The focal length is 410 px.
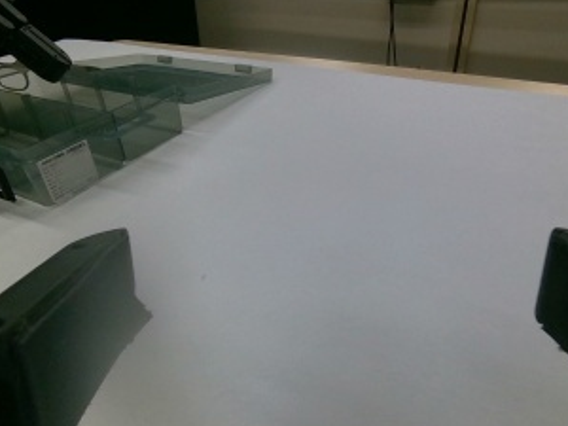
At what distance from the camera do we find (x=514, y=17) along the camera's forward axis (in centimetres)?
128.0

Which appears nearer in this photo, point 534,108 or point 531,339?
point 531,339

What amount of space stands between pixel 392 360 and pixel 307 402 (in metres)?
0.037

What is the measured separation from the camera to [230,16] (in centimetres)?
169.5

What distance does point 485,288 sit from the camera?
181mm

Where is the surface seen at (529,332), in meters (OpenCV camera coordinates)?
(0.099, 0.048, 0.161)

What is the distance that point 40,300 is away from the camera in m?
0.062

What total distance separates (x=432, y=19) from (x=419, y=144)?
4.293 feet

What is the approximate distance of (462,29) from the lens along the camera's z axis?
1.356 m

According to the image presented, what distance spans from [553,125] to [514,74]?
4.172 ft

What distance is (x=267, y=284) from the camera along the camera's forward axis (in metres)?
0.194

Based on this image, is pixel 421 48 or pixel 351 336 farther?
pixel 421 48

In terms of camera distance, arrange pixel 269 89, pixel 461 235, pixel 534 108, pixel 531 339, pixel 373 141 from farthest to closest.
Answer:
pixel 269 89 → pixel 534 108 → pixel 373 141 → pixel 461 235 → pixel 531 339

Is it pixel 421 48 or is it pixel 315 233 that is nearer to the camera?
pixel 315 233

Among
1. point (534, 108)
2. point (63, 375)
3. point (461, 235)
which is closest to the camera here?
point (63, 375)

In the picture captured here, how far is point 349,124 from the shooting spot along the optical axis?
1.101 feet

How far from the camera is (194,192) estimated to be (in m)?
0.266

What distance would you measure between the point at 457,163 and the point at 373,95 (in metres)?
0.141

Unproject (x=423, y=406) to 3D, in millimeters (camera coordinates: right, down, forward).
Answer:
(48, 67, 141)

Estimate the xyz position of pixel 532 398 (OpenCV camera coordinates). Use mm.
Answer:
(87, 65, 139)

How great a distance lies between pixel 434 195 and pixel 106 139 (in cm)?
21.4

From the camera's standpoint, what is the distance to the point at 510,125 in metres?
0.313

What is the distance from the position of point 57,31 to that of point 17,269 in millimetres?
1034
